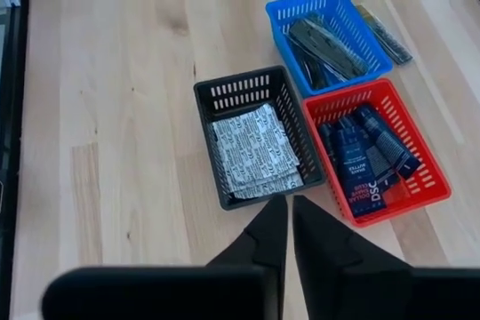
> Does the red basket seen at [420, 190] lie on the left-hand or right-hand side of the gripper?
It's right for the red basket seen at [420, 190].
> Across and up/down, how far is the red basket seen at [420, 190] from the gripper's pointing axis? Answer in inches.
To line the gripper up with the red basket seen at [420, 190] in its own frame, it should move 6.6 in right and 3.6 in down.
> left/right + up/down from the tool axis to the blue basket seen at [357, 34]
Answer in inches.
Move the gripper 4.5 in right and 3.1 in up.
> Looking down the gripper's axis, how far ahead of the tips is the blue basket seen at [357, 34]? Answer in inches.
Around 12.8 in forward.
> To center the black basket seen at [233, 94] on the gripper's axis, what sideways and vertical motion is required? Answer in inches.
Needs 2.0 in left and 0.2 in up to point at the black basket seen at [233, 94].
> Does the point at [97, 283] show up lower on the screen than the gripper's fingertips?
Yes.
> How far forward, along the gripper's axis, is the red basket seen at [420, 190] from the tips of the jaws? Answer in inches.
Approx. 7.8 in.
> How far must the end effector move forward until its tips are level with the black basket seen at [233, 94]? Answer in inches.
Around 10.7 in forward.
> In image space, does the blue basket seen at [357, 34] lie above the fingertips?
Yes.
